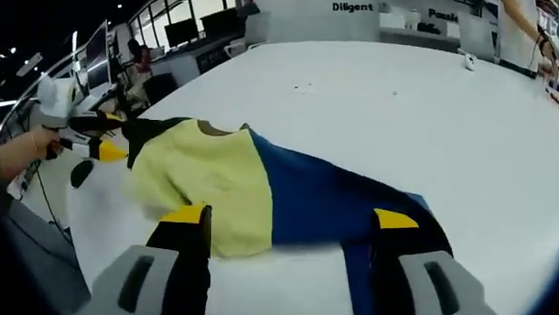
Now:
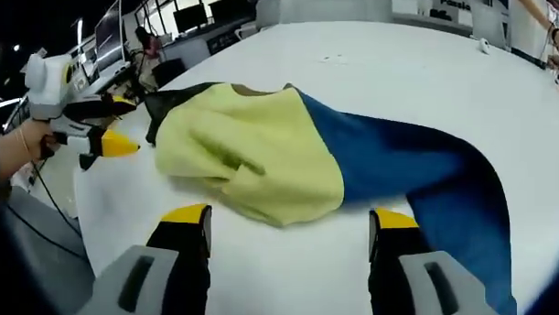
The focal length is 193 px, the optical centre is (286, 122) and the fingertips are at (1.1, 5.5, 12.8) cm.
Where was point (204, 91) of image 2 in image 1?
[175, 125]
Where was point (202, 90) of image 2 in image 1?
[174, 124]
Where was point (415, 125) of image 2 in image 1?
[357, 175]
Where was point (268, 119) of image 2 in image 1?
[222, 159]
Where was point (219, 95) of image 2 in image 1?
[186, 131]
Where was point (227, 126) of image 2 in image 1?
[187, 164]
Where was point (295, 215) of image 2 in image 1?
[235, 250]
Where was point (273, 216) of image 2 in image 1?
[217, 247]
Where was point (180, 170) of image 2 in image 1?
[149, 201]
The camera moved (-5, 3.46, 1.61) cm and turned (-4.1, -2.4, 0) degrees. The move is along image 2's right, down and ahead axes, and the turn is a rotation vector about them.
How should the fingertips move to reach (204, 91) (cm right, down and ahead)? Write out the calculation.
Match in image 1: (175, 125)
Lens distortion: too large to triangulate
Estimated depth ≈ 28.7 cm
Right of the camera ≈ -13.2 cm
Down from the camera ≈ -5.0 cm
Offset = (right, down, depth) − fingertips = (-13.2, -5.0, 28.7) − (1.1, 5.5, 12.8) = (-14.3, -10.5, 15.9) cm
If I closed now, would that point be between the fingertips? no
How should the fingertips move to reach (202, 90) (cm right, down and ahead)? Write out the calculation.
Match in image 1: (174, 124)
Lens distortion: too large to triangulate
Estimated depth ≈ 28.9 cm
Right of the camera ≈ -13.6 cm
Down from the camera ≈ -5.2 cm
Offset = (right, down, depth) − fingertips = (-13.6, -5.2, 28.9) − (1.1, 5.5, 12.8) = (-14.7, -10.7, 16.1) cm
If I closed now, would that point be between the fingertips? no
